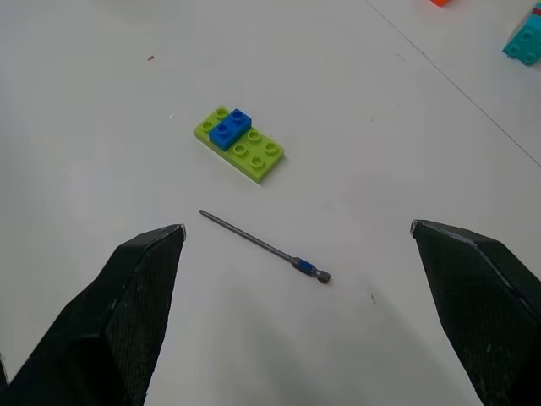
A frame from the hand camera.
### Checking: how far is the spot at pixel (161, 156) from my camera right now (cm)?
Estimated at 24.4 cm.

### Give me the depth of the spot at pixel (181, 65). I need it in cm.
Looks like 28.2 cm.

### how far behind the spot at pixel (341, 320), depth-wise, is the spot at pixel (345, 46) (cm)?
About 11.3 cm.

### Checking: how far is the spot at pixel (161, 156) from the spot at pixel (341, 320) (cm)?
Around 16.6 cm, point to point.

